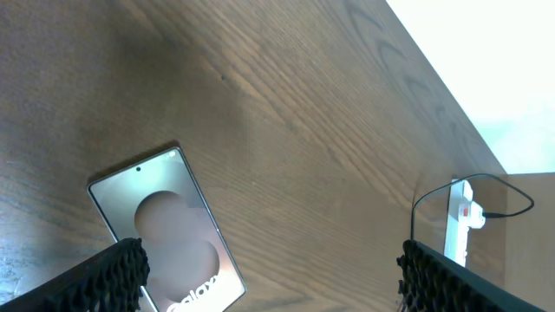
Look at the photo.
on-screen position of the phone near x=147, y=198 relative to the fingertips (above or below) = above
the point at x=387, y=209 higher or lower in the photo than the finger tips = higher
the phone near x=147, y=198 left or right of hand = left
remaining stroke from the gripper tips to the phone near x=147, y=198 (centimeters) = 12.5
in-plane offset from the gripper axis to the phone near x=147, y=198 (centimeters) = 11.0 left, 6.3 down
